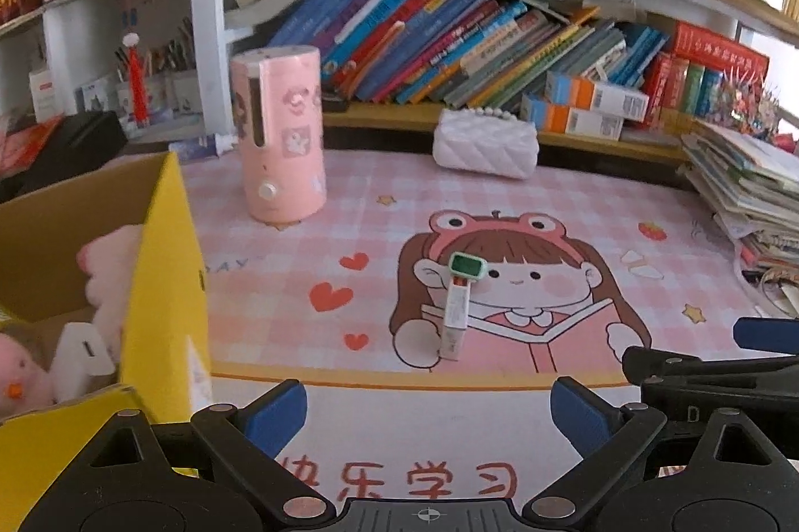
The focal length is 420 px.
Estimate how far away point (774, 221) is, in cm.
37.2
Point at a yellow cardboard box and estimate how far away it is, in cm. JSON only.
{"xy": [71, 219], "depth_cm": 23.1}
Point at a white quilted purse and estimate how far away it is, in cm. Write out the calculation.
Pixel: (487, 142)
Endpoints: (434, 133), (538, 148)
Span in the image = sqrt((538 - 434)^2 + (148 - 133)^2) = 105 px
Real span: about 12.1 cm
Distance = focal length * real span / span in the image = 420 * 12.1 / 105 = 48.4 cm
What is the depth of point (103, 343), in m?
0.20
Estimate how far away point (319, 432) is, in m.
0.23
